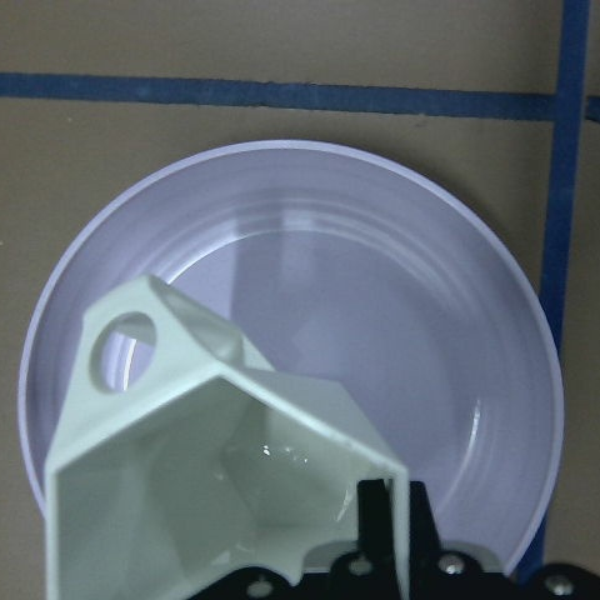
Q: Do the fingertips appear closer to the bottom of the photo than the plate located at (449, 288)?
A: yes
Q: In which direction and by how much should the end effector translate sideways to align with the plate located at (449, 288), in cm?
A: 2.4 to the right
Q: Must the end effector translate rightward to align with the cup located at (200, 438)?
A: no
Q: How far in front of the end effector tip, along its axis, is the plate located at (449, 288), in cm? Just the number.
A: 6.3
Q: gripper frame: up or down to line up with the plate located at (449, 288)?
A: up
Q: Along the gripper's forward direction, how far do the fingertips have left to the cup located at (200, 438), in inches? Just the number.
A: 1.6
